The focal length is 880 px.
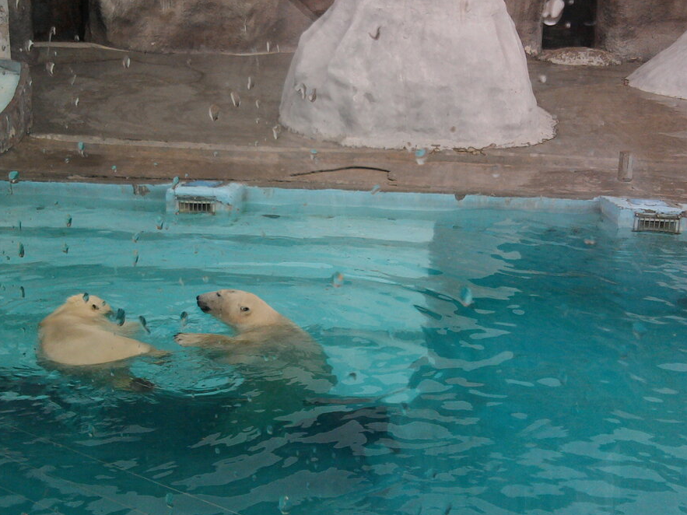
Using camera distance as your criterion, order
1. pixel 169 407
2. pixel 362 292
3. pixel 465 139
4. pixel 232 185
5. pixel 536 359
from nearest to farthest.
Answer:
pixel 169 407
pixel 536 359
pixel 362 292
pixel 232 185
pixel 465 139

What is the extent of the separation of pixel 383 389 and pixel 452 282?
64.0 inches

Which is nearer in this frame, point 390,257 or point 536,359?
point 536,359

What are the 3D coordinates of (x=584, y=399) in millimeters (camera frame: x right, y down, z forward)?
(1077, 635, 4025)

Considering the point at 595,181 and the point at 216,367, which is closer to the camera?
the point at 216,367

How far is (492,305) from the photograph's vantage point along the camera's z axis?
5133 mm

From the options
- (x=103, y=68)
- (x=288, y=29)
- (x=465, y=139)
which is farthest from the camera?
(x=288, y=29)

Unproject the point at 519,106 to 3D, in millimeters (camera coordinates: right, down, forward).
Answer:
(1801, -1547, 9134)

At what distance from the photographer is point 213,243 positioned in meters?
6.00

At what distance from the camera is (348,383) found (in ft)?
13.2

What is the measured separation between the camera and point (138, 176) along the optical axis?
716cm

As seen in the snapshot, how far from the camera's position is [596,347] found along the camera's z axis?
460 centimetres

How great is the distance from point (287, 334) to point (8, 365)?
50.3 inches

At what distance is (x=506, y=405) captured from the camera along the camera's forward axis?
3.92m

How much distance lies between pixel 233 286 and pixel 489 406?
191 centimetres

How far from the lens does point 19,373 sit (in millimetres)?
3837

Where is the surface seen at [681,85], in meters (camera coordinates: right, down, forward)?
(4.33, -2.21, 11.55)

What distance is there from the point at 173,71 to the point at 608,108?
5.42 m

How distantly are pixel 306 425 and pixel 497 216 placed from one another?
3.66 metres

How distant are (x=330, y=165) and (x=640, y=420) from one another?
4622 millimetres

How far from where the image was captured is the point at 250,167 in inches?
304

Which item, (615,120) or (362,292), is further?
(615,120)

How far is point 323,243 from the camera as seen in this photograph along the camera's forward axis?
240 inches
